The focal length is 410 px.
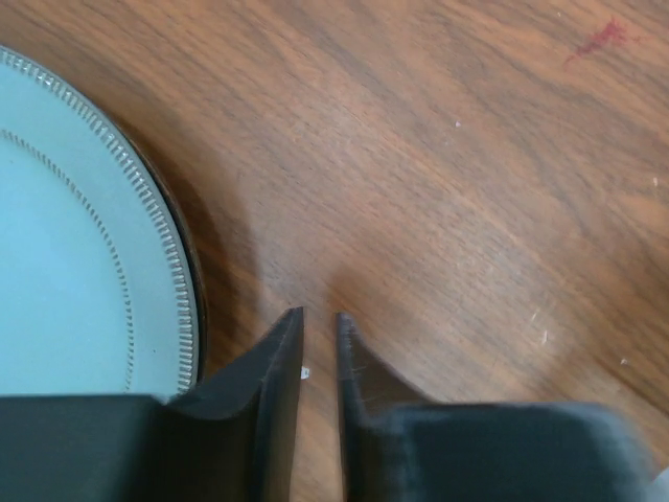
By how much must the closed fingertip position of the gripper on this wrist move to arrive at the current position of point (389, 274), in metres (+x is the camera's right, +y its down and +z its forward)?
(0.029, -0.016, 0.031)

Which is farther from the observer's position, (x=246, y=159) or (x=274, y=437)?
(x=246, y=159)

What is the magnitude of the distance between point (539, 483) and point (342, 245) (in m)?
0.152

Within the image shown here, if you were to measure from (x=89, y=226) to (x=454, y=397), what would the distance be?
16.9 centimetres

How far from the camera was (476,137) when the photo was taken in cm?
17.1

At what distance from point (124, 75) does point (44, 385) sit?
137mm

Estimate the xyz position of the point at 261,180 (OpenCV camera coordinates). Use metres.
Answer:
(-0.035, -0.032, 0.179)

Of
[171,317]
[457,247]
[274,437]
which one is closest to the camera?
[274,437]

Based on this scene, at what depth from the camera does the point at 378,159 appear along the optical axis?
175 mm

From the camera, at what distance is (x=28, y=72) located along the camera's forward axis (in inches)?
6.04

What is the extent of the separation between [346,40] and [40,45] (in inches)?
5.42

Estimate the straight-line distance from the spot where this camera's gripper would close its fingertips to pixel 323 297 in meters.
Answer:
0.034

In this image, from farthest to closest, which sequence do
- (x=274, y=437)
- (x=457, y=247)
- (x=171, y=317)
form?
(x=457, y=247) → (x=171, y=317) → (x=274, y=437)

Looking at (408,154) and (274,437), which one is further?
(408,154)

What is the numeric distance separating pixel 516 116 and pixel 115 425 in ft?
0.588

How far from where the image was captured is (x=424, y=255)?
0.177 meters

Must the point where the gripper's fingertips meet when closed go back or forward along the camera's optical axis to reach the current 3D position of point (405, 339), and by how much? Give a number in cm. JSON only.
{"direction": "forward", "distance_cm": 3.3}

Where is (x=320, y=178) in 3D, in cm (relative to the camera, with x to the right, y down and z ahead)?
(-0.9, -3.3, 17.7)

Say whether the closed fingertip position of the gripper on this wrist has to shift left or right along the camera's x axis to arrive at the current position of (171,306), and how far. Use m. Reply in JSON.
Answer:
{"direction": "left", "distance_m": 0.056}

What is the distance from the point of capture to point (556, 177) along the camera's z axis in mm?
170

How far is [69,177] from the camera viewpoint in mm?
157

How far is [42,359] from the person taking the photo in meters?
0.166

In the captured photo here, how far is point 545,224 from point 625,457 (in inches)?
6.22

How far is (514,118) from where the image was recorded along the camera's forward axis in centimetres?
16.9

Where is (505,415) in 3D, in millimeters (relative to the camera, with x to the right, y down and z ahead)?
(13, 13, 32)

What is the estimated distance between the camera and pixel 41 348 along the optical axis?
6.51 inches
